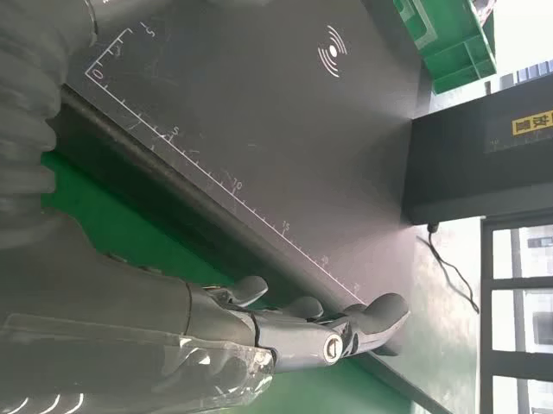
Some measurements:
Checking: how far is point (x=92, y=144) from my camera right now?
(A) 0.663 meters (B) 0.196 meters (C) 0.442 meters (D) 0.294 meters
(B)
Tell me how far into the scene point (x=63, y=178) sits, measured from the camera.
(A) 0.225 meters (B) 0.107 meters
(A)
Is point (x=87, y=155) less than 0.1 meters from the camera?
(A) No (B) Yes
(A)
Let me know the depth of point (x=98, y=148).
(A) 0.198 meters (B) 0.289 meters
(A)
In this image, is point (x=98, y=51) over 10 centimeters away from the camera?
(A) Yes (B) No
(A)
